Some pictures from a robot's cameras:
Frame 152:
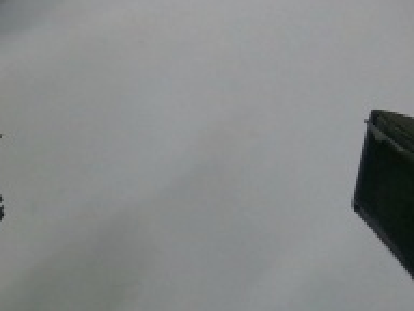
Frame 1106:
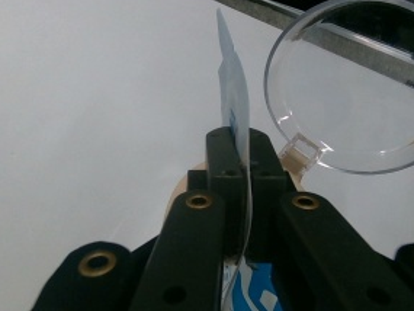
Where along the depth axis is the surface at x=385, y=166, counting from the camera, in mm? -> 141 mm
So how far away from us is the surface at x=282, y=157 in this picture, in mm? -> 174 mm
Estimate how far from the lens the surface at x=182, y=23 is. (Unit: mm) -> 348 mm
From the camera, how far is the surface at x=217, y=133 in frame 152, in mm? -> 174 mm
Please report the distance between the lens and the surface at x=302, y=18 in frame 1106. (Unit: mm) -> 126 mm
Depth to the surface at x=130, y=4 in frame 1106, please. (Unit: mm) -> 348 mm
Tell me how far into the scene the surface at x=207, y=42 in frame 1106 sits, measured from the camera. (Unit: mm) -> 342 mm
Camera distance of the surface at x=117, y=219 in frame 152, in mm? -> 150 mm
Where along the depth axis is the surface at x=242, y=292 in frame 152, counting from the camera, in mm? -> 147 mm
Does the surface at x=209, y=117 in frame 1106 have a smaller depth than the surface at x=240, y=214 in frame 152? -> No
